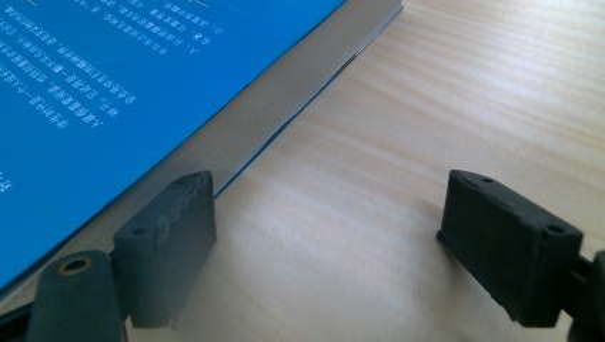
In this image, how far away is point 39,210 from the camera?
7.8 cm

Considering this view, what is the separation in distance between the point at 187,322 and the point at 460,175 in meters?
0.089

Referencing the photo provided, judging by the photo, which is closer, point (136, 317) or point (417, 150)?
point (136, 317)

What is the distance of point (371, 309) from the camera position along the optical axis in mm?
93

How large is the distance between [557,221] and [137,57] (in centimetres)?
12.4

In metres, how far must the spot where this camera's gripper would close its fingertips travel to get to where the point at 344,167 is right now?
0.012

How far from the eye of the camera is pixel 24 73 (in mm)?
100

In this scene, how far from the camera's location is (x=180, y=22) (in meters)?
0.111

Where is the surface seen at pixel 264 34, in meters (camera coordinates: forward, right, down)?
(0.108, -0.013, -0.047)

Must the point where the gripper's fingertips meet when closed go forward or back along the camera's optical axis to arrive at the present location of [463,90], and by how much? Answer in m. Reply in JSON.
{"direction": "forward", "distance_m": 0.024}

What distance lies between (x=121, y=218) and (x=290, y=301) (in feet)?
0.174

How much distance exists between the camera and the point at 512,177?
0.115 metres

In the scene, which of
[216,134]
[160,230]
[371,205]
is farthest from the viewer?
[371,205]

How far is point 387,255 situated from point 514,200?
4.3cm

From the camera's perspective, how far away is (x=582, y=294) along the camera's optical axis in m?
0.059

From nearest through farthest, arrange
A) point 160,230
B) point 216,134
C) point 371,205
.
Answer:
point 160,230
point 216,134
point 371,205

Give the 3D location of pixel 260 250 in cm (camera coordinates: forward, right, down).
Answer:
(10.2, -1.4, 2.6)

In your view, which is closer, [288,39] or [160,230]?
[160,230]

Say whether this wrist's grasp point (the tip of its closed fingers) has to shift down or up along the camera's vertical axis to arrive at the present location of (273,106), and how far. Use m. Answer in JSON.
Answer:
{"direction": "up", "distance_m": 0.030}

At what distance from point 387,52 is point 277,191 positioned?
89mm

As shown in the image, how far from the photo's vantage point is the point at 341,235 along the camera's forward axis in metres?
0.105

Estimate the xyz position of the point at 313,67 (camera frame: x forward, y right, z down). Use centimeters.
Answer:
(12.2, 0.4, -4.1)

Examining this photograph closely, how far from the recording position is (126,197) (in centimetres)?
7.2

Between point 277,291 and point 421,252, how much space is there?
4.8 cm

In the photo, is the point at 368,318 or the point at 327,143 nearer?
the point at 368,318

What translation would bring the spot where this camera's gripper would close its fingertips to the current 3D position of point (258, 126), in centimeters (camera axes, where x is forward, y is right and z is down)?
(0.0, -2.4, -2.3)

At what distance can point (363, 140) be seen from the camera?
12.3 cm
